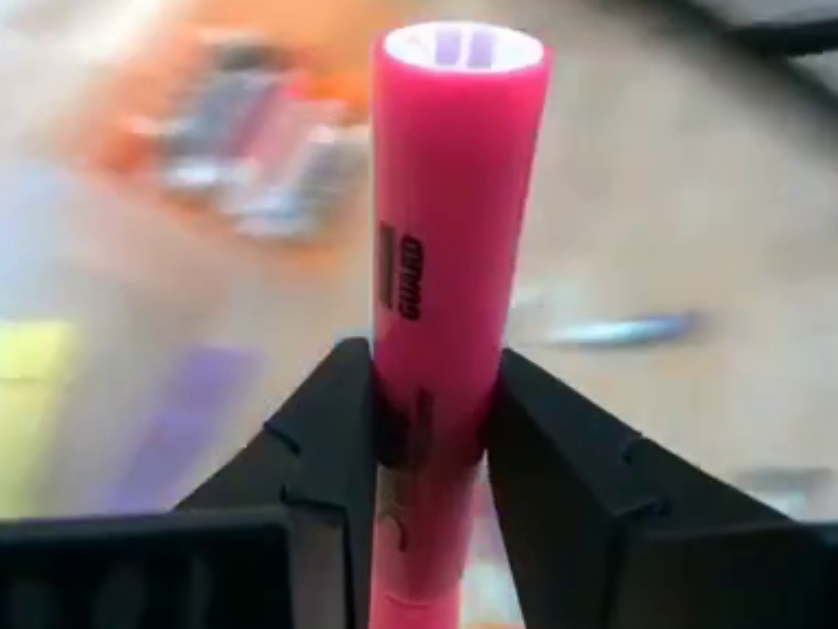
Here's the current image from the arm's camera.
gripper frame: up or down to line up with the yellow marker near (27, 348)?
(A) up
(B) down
B
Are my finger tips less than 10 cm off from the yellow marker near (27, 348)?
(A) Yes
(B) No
B
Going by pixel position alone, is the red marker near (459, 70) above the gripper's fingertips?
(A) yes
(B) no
A
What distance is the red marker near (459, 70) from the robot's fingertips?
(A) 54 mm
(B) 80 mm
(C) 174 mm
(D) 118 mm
A
